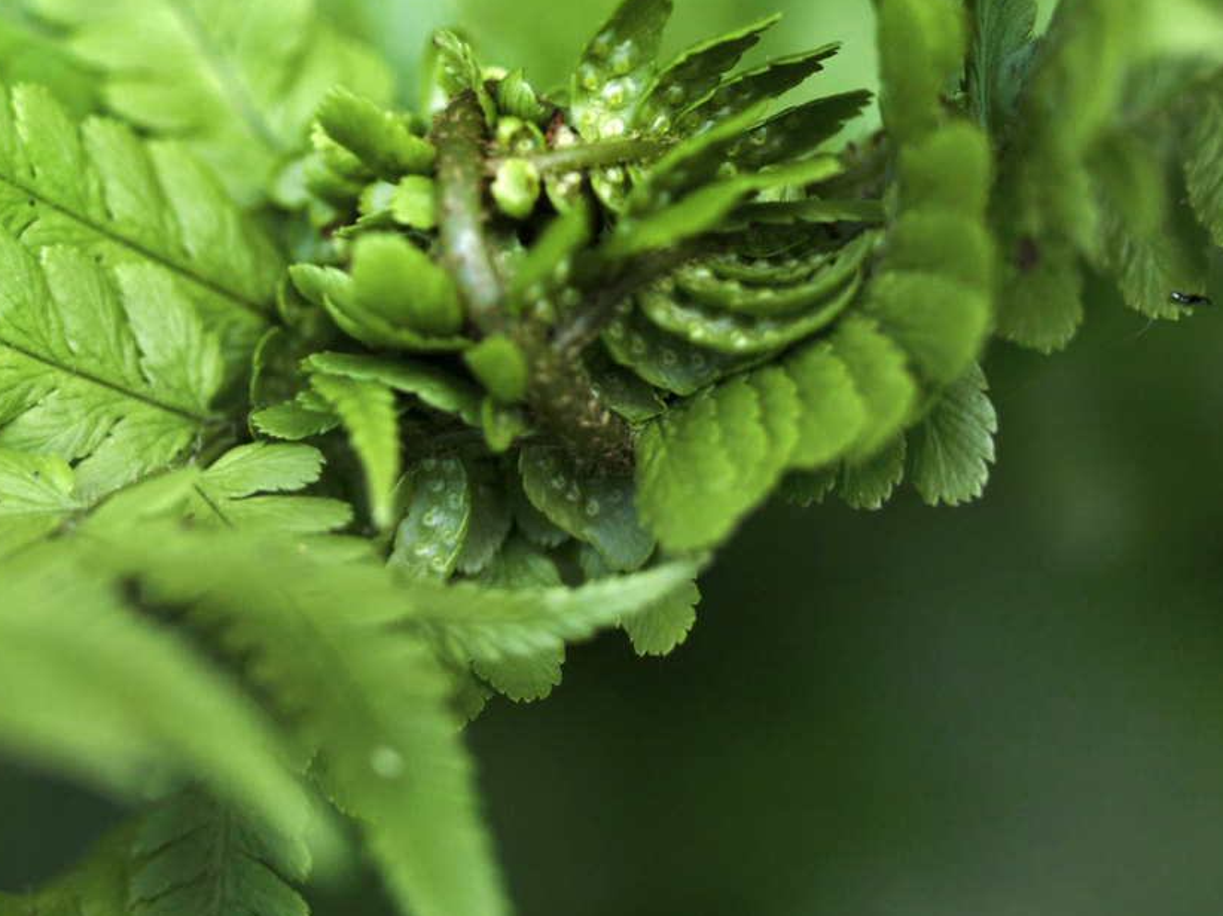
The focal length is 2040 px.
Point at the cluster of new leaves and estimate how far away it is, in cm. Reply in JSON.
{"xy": [566, 290], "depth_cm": 12.0}
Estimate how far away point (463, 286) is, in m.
0.118
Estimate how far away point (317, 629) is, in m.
0.100
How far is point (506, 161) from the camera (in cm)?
12.1
